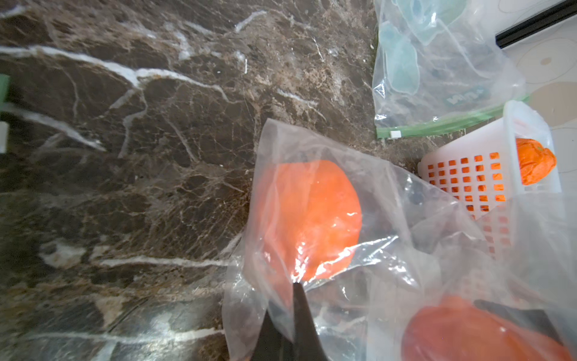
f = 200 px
> In terms of depth, which comes first from the camera: the point at (306, 76) or the point at (189, 194)?
The point at (189, 194).
> Please tell me the depth of the point at (335, 52) as seen from the camera.
23.3 cm.
> Find the distance between the point at (56, 146) and the camera.
10.8 cm.
